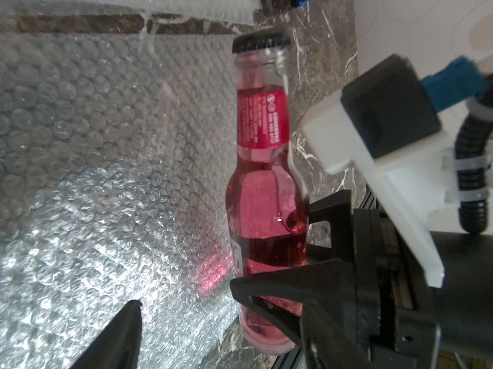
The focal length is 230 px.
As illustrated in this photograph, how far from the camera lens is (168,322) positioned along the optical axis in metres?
0.19

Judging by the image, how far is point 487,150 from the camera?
0.353ft

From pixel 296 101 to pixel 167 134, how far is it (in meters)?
0.22

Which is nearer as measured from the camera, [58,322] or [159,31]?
[58,322]

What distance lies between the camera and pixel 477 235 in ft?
0.45

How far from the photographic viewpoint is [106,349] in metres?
0.07

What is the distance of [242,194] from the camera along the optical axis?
0.13 m

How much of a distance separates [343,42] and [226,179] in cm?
41.4

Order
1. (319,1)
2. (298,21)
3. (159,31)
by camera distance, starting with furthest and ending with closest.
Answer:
(319,1)
(298,21)
(159,31)

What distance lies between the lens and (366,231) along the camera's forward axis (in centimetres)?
14.6

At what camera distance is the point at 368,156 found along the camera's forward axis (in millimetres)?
107

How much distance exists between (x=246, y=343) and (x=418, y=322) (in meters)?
0.22

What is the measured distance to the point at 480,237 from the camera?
0.14m

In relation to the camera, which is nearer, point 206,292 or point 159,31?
point 159,31

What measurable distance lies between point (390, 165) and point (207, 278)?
0.576 ft

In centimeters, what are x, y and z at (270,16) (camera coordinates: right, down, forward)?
(2.6, -18.7, 28.0)

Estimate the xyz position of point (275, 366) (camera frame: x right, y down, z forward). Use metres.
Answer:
(0.038, 0.232, 0.327)

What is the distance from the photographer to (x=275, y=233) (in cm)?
13.5

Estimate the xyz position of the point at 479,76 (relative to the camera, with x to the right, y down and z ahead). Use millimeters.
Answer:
(85, -38, 97)

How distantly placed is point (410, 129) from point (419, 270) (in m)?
0.06

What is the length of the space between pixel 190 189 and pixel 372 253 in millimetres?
136

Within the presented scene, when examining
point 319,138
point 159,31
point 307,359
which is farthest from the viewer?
point 159,31

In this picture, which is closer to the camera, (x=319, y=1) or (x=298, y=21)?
(x=298, y=21)
